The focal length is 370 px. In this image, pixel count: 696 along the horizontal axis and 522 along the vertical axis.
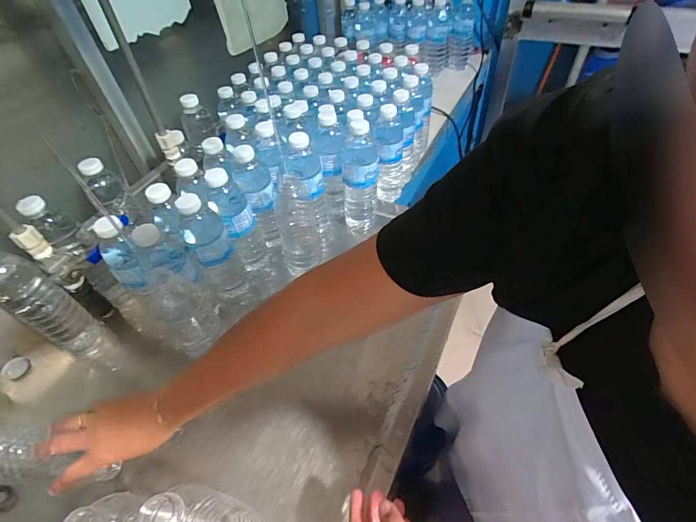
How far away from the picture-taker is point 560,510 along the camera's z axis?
0.762ft

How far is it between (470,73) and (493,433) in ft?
4.026

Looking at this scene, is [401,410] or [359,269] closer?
[359,269]

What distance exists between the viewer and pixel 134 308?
674 mm

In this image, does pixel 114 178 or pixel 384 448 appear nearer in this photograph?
pixel 384 448

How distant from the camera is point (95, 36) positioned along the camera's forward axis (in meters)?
0.622

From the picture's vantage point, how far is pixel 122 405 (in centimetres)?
44.7

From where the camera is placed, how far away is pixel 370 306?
34.5 centimetres

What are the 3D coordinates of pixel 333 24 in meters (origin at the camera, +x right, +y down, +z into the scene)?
(-0.045, -0.760, 1.182)

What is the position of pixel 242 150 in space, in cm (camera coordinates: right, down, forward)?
(-15.8, -16.5, 55.0)

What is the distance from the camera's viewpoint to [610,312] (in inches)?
7.87

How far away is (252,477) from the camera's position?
0.462 meters

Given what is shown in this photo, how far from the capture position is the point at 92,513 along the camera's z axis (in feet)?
0.935

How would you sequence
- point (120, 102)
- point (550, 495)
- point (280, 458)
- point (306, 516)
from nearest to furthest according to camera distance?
point (550, 495) < point (306, 516) < point (280, 458) < point (120, 102)

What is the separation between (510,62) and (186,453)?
1398mm

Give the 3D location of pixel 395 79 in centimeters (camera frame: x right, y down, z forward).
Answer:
(10.3, -39.1, 79.2)

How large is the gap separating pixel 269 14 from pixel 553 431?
1159 mm

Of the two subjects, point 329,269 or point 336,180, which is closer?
point 329,269

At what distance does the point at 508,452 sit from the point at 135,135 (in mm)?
777

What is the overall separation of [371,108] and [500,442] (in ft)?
2.056

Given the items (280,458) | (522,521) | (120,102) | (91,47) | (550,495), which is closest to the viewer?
(550,495)

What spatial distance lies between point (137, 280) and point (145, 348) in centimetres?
22.3

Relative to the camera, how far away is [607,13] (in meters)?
1.038
